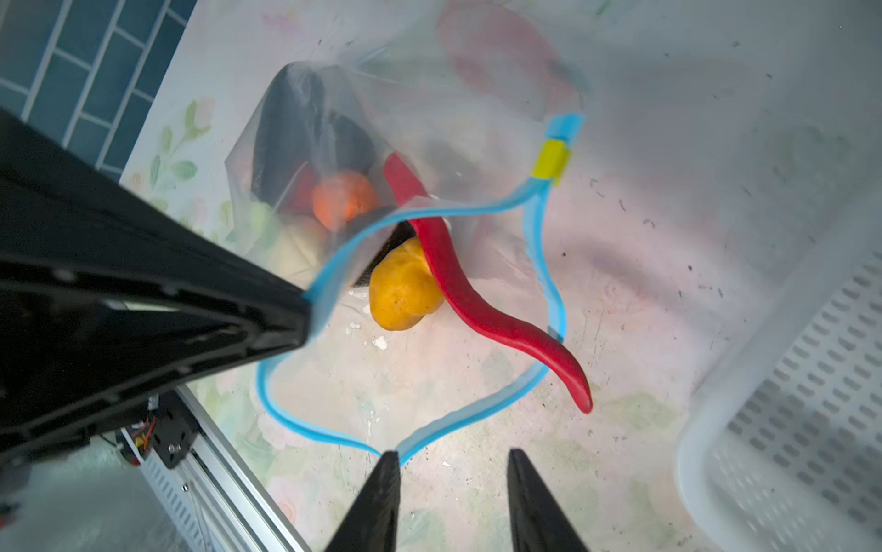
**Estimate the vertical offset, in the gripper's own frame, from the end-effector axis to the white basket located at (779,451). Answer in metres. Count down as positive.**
0.110

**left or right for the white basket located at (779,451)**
right

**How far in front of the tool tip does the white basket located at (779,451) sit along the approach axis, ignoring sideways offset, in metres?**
0.086

